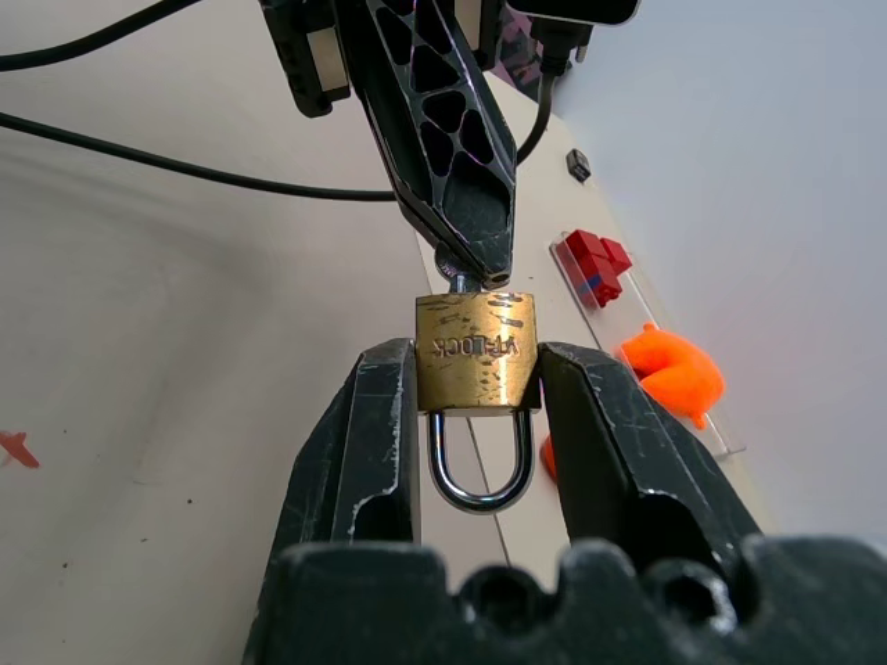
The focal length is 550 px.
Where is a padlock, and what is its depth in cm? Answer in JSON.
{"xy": [476, 338], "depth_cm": 10.8}
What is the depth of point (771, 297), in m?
0.596
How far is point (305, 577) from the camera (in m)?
0.058
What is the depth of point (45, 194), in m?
0.229
